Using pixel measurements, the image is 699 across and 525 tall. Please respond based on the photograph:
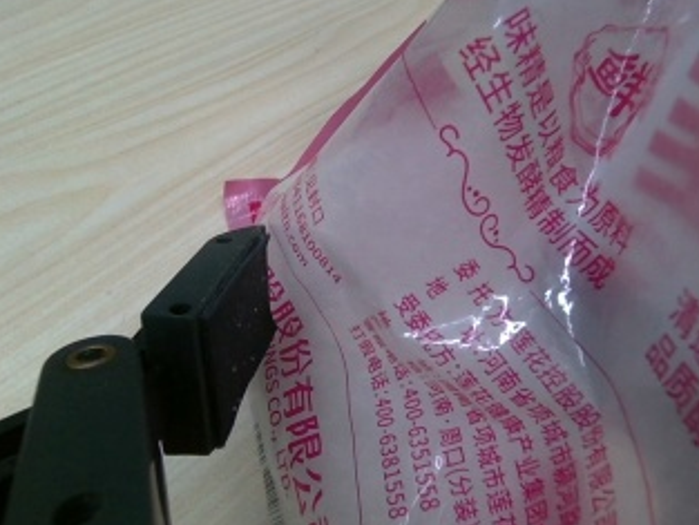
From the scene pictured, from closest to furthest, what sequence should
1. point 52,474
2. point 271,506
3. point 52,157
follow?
1. point 52,474
2. point 271,506
3. point 52,157

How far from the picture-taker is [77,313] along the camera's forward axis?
0.490 feet

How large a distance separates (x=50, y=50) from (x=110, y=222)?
106 mm

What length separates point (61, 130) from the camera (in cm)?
19.1

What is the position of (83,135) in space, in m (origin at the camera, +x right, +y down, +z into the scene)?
(-0.102, -0.049, 0.191)

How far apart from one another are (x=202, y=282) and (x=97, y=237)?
103mm

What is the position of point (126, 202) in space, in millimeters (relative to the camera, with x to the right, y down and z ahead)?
(-78, -21, 174)

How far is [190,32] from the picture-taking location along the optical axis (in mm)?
233

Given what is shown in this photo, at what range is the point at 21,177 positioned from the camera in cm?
17.7

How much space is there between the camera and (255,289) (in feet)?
0.303

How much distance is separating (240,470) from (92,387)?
71 millimetres

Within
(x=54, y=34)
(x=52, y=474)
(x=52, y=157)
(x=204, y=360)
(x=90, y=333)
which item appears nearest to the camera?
(x=52, y=474)

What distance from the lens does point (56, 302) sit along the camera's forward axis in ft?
0.496

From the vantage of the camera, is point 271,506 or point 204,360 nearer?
point 204,360

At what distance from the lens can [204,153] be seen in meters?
0.190

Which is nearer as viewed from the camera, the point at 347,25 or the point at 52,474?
the point at 52,474

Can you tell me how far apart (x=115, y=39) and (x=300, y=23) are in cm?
8.6

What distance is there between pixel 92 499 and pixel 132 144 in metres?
0.166

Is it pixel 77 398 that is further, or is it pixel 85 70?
pixel 85 70

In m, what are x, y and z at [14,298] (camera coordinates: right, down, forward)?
(-0.100, 0.011, 0.151)

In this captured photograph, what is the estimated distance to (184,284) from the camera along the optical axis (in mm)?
81

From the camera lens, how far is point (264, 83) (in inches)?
8.49

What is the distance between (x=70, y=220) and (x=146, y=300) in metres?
0.043
